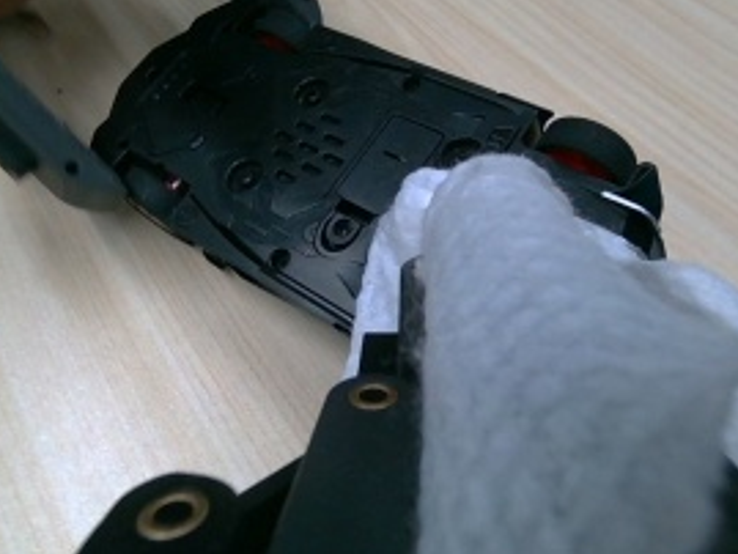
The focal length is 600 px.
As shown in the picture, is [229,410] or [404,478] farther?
[229,410]

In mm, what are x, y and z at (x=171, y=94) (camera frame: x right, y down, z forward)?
(-53, -50, 164)

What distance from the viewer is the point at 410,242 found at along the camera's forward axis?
0.101m

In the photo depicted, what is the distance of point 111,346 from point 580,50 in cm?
17.8

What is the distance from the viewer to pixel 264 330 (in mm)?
154

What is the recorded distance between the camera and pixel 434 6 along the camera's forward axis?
223 millimetres

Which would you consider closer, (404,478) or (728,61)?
(404,478)

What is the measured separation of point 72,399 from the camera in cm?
14.7

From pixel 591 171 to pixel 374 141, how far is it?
0.178 feet

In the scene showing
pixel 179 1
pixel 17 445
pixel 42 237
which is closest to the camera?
pixel 17 445

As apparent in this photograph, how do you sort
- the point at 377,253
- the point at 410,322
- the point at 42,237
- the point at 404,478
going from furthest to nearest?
the point at 42,237, the point at 377,253, the point at 410,322, the point at 404,478

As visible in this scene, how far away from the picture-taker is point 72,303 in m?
0.161

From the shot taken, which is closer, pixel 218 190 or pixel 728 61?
pixel 218 190

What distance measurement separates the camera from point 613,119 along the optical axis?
0.186 metres

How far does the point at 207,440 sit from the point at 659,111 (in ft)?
0.550

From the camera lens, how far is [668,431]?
61 mm

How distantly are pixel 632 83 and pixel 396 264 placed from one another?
0.455 feet

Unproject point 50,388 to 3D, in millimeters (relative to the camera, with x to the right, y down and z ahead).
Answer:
(-76, 27, 149)

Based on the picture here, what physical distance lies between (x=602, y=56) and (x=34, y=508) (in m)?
0.212

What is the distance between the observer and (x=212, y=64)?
16.6 cm

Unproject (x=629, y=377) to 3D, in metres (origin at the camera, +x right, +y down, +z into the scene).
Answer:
(0.029, 0.011, 0.064)

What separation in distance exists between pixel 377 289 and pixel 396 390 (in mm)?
32

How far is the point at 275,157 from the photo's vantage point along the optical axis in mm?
150
